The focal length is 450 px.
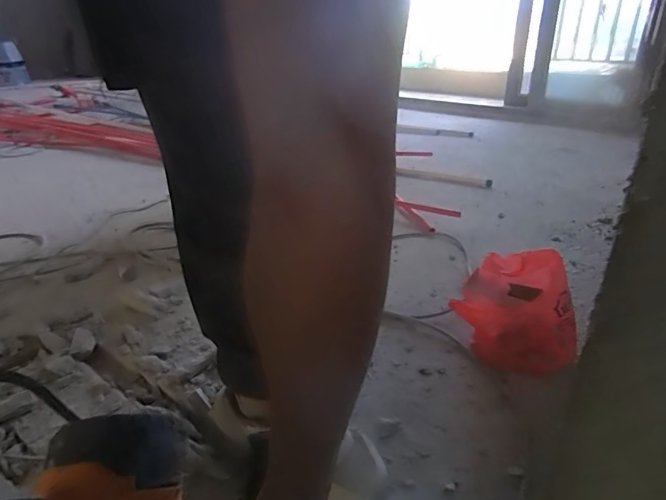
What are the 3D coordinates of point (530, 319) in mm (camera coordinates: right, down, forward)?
(358, 124, 769)

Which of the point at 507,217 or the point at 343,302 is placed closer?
the point at 343,302

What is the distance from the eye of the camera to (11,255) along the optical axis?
1.318 m

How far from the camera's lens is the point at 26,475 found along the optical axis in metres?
0.661

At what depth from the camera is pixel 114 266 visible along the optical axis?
1226mm

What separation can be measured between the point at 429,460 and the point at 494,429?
0.115 metres

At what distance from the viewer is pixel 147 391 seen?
2.690ft

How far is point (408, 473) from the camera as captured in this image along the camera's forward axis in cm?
61.0

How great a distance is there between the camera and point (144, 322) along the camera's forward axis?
0.970m

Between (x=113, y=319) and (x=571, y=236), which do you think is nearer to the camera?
(x=113, y=319)

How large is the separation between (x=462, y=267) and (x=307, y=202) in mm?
946

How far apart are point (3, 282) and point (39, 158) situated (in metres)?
1.115

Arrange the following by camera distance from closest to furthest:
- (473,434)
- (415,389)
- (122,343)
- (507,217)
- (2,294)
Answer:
(473,434) → (415,389) → (122,343) → (2,294) → (507,217)

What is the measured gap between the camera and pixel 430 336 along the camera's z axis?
0.879m

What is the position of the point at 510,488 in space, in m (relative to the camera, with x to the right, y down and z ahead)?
(0.241, 0.322, 0.572)

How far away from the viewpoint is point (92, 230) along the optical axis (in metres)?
1.457

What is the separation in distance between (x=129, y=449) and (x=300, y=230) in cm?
17.8

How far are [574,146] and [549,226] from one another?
3.500 feet

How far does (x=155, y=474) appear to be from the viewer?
292 millimetres

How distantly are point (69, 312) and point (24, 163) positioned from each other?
1324mm

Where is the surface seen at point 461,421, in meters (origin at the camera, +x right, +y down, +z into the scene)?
(0.206, 0.273, 0.682)

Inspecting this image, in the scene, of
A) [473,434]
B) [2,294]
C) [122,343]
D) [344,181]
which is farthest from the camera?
[2,294]

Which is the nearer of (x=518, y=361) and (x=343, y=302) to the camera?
(x=343, y=302)
